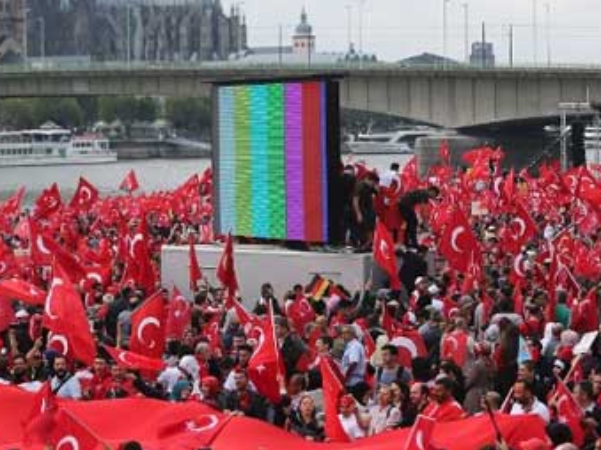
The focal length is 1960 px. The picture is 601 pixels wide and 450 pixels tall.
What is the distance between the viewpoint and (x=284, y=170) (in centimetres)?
2673

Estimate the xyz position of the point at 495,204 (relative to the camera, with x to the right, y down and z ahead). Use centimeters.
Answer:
(363, -38, 3657)

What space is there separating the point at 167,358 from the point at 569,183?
933 inches

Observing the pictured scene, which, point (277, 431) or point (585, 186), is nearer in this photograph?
point (277, 431)

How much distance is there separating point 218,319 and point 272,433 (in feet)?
21.0

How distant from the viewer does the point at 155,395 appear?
564 inches

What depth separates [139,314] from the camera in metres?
15.1

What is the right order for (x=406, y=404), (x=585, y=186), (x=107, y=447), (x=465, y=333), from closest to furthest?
(x=107, y=447) → (x=406, y=404) → (x=465, y=333) → (x=585, y=186)

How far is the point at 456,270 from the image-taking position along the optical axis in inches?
898

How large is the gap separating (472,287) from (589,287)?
4.57ft

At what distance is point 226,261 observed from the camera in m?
20.4

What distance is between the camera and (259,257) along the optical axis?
2576cm

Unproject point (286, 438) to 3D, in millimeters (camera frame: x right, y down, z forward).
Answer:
(-86, 1301, 11981)

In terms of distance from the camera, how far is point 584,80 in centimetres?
7414

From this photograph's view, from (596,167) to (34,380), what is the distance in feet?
112

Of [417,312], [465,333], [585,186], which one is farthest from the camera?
[585,186]

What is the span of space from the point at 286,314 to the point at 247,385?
4.81 meters

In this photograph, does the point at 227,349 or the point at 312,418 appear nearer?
the point at 312,418

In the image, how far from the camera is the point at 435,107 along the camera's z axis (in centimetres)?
7814

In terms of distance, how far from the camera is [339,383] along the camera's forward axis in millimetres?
13002

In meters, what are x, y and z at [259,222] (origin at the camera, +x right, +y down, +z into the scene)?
(-0.57, -0.04, 27.22)

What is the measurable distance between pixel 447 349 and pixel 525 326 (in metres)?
1.97

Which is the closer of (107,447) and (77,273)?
(107,447)
